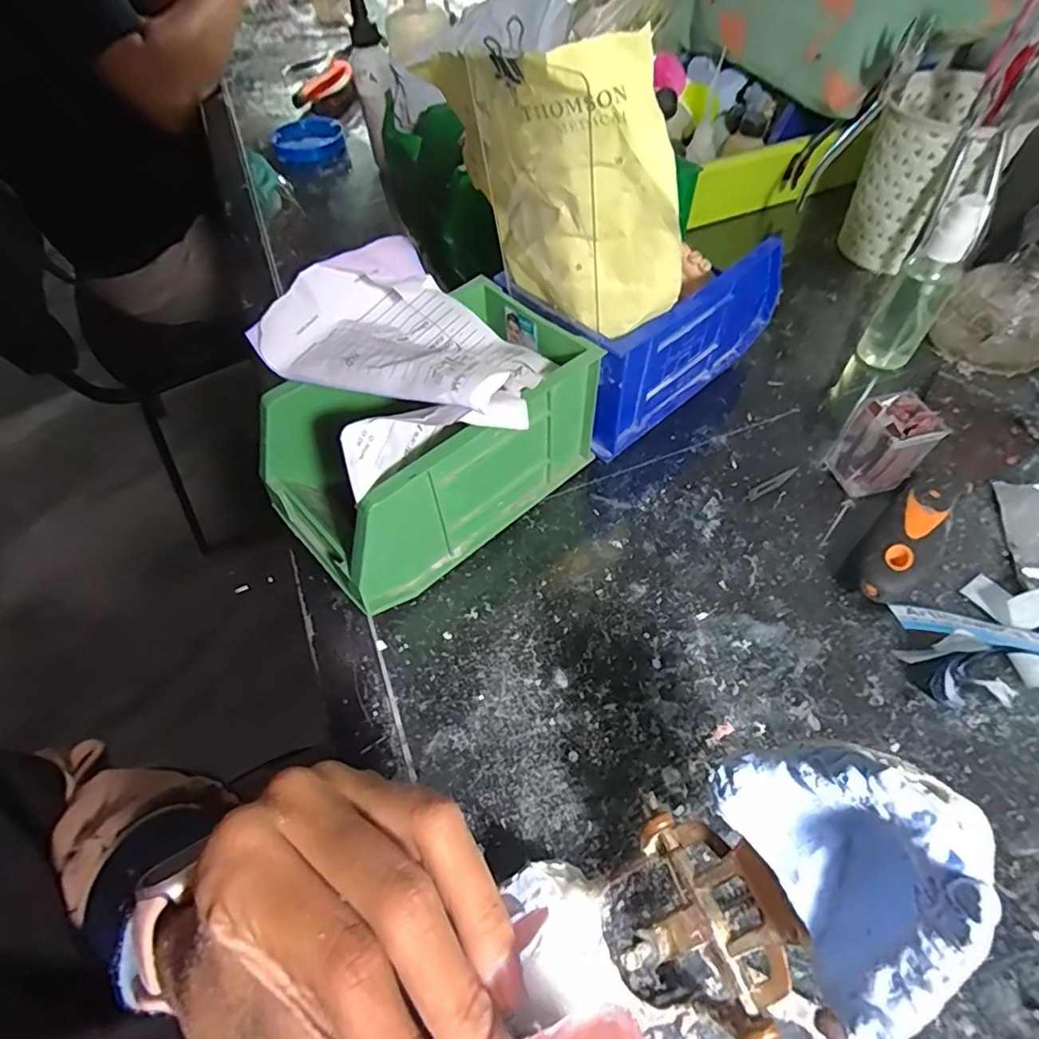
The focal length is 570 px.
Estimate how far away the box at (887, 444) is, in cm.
32.9
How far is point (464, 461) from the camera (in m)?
0.276
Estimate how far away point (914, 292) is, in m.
0.351
